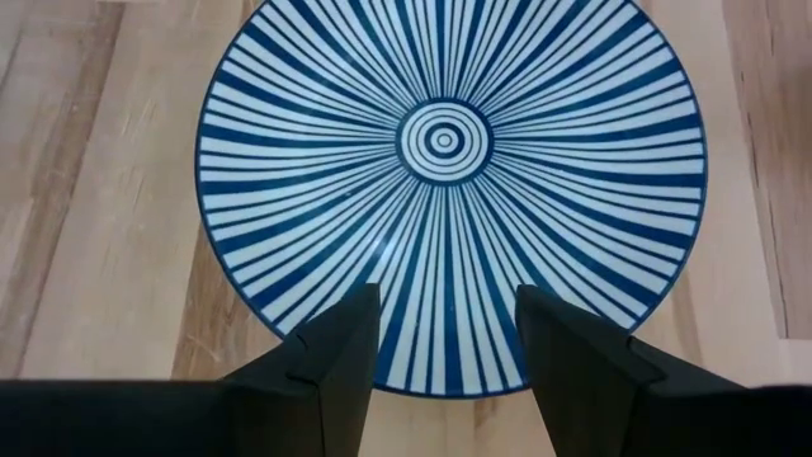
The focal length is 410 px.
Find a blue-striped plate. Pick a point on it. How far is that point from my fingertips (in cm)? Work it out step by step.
Where the fingertips would meet: at (448, 304), depth ≈ 11.0 cm
Blue-striped plate: at (452, 141), depth ≈ 19.0 cm
Ahead = object depth − fingertip depth = 19.0 − 11.0 = 8.0 cm
Right of the fingertips ≈ 0.9 cm
Down from the fingertips ≈ -6.1 cm
Distance = √(ahead² + right² + down²) = √(8.0² + 0.9² + (-6.1)²) = 10.1 cm
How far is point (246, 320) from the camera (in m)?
0.19
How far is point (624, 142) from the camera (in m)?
0.18
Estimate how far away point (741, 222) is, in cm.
19.2
